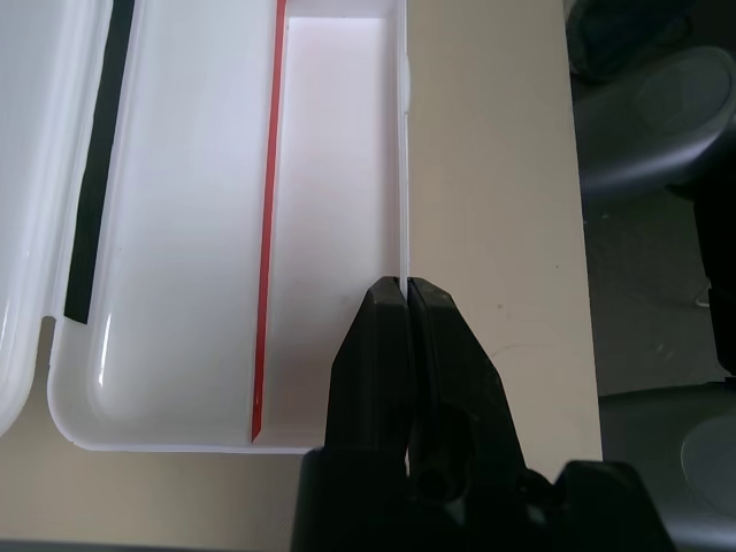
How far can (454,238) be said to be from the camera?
0.507 feet

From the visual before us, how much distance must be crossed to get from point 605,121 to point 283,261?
0.315 meters

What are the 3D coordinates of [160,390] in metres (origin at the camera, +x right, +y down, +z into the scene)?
(-0.057, 0.031, 0.126)

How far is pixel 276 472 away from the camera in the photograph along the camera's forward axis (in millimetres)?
134

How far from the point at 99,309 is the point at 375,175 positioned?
3.59 inches

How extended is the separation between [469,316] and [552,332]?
1.05 inches

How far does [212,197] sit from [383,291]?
0.066m

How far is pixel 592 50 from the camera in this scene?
102.0 cm

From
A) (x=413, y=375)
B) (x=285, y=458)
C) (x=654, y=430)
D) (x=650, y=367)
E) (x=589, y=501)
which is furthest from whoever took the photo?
(x=650, y=367)

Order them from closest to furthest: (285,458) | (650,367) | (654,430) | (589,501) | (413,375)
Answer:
(589,501) < (413,375) < (285,458) < (654,430) < (650,367)

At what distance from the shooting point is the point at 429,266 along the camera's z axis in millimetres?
152

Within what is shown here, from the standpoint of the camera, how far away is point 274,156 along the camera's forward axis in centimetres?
14.4

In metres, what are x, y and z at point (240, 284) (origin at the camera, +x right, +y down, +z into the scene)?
(-0.037, 0.002, 0.133)

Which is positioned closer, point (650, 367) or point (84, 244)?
point (84, 244)

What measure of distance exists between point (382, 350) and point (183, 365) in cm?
6.8

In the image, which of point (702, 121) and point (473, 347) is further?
point (702, 121)

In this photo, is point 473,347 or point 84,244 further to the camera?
point 84,244

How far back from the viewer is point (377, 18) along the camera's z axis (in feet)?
0.518

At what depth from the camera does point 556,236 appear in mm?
153

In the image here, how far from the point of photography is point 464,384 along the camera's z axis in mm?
81

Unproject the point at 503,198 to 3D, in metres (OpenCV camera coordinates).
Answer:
(0.048, -0.028, 0.158)

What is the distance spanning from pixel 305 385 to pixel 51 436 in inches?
3.24

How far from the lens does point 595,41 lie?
3.300ft
